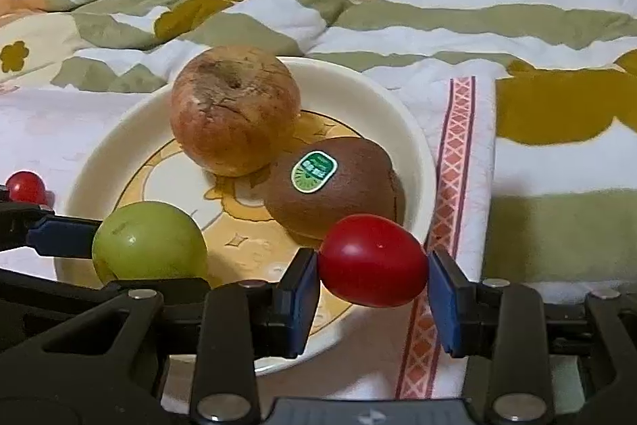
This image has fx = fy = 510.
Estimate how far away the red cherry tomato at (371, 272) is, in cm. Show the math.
Actual size ≈ 2.5 cm
Edge pixels: (367, 306), (379, 217)
Apparent size = √((379 − 367)² + (306 − 217)²) = 90 px
Depth = focal length × actual size ÷ apparent size = 510 × 2.5 ÷ 90 = 14.2 cm
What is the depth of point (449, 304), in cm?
10.8
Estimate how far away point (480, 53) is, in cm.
62.0
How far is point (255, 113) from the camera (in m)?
0.245
